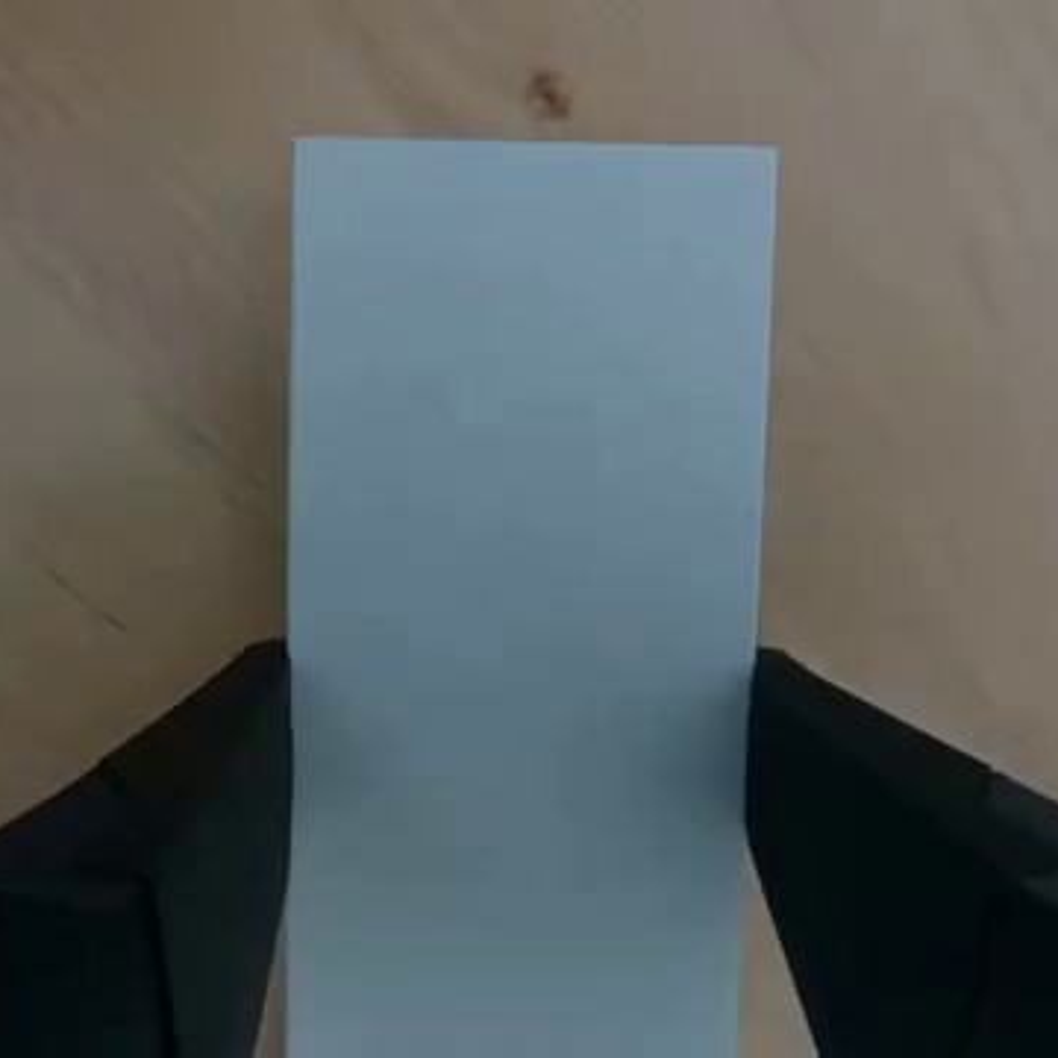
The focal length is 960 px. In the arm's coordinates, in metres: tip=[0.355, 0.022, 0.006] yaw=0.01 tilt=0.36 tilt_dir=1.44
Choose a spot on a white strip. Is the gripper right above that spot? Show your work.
White strip: at (536, 277)
Spot straight below the gripper: (506, 696)
Gap right in the picture ~ 0.000 m
Gap up in the picture ~ 0.044 m
Picture right, in the arm's axes = (cos(yaw), sin(yaw)) = (cos(0.01), sin(0.01)) = (1.000, 0.010)
Picture up, in the arm's axes = (-sin(yaw), cos(yaw)) = (-0.010, 1.000)
Move = gap right * picture right + gap up * picture up = 0.000 * (1.000, 0.010) + 0.044 * (-0.010, 1.000) = (0.000, 0.044) m
Goal = tip + move = (0.355, 0.022) + (0.000, 0.044) = (0.355, 0.066) m
Distance to move = sqrt(0.000**2 + 0.044**2) = 0.044 m
Lined up (within 0.02 m)? 0.044 >= 0.02, so no
